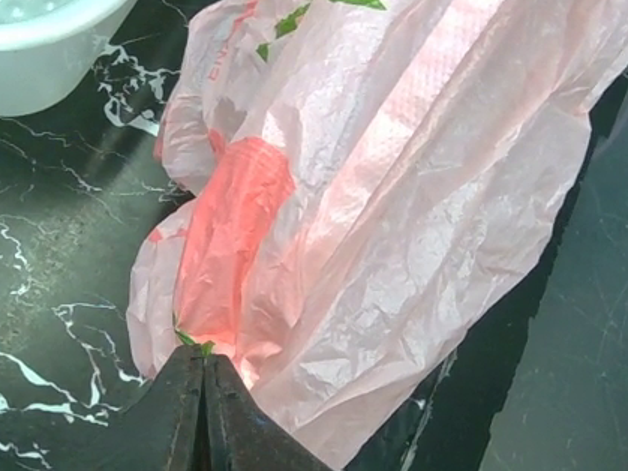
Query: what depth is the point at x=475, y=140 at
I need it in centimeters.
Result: Looks like 15.9 cm.
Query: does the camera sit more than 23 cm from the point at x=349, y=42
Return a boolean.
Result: False
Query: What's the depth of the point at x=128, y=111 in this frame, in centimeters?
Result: Somewhere near 46.3 cm.
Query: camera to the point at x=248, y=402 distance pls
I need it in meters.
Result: Estimated at 0.106 m.
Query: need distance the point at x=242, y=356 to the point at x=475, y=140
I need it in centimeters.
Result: Best guess: 7.3 cm.
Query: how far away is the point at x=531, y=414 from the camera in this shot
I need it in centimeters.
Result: That's 51.4 cm.
